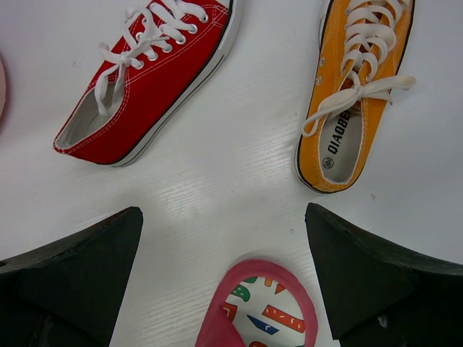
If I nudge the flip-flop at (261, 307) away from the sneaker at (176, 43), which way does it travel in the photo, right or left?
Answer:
right
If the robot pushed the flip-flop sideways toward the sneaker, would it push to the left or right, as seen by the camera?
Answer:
left
